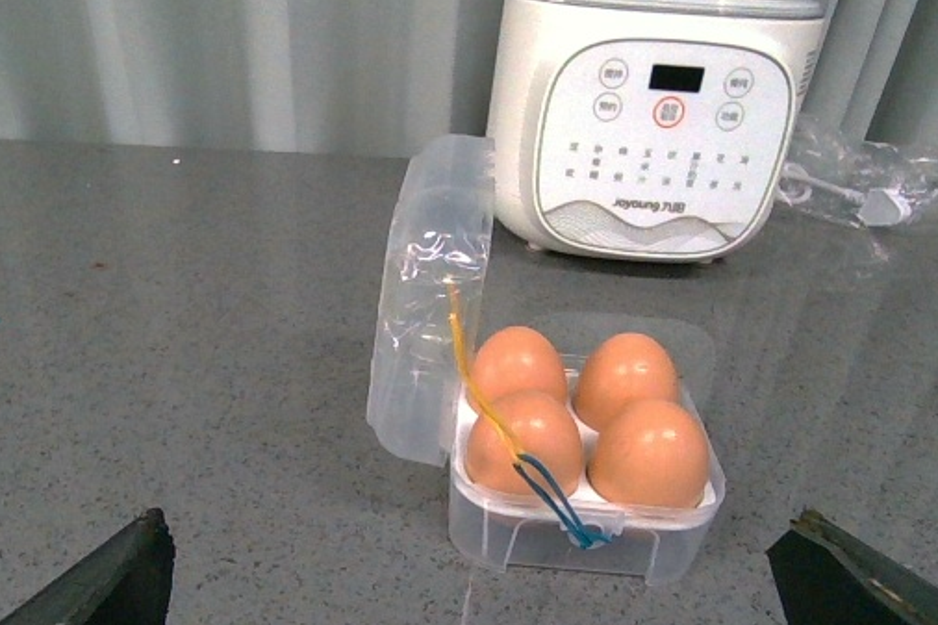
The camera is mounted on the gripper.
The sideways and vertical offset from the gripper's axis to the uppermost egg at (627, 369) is 3.1 in right and 2.8 in down.
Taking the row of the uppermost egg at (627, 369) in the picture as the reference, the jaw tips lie below it.
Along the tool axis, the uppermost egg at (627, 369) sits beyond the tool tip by 6.9 in.
